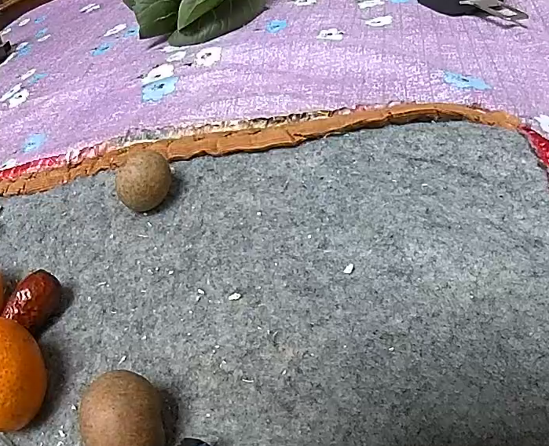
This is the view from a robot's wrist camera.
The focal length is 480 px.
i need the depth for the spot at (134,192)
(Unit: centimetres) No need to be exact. ~18 cm
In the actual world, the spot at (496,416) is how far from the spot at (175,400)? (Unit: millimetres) ~87 mm
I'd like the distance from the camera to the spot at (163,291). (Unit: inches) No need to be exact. ~6 in
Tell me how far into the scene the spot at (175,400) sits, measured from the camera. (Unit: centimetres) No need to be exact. ~13 cm
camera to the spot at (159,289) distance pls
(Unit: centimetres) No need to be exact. ~16 cm
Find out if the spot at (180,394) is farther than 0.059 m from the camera yes
